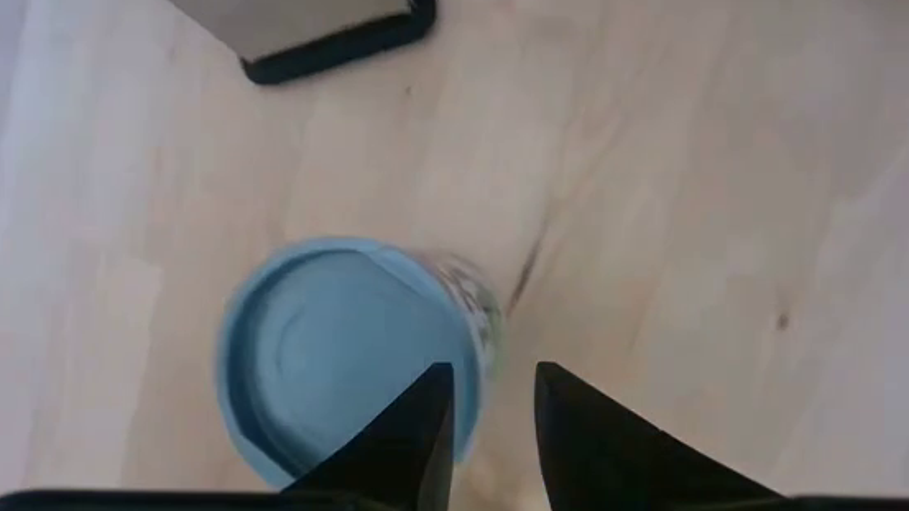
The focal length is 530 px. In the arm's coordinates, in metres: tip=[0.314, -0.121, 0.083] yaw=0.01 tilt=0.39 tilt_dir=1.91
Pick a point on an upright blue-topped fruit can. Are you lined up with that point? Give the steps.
Upright blue-topped fruit can: at (342, 370)
Going straight down, the gripper lands at: (502, 346)
Gap right in the picture ≈ -0.034 m
Gap up in the picture ≈ 0.000 m
Picture right, in the arm's axes = (cos(yaw), sin(yaw)) = (cos(0.01), sin(0.01)) = (1.000, 0.010)
Picture up, in the arm's axes = (-sin(yaw), cos(yaw)) = (-0.010, 1.000)
Move = gap right × picture right + gap up × picture up = -0.034 × (1.000, 0.010) + 0.000 × (-0.010, 1.000) = (-0.034, 0.000) m
Goal = tip + move = (0.314, -0.121) + (-0.034, 0.000) = (0.280, -0.121) m
Distance to move = √((-0.034)² + 0.000²) = 0.034 m
Lined up (within 0.02 m)? 0.034 ≥ 0.02, so no
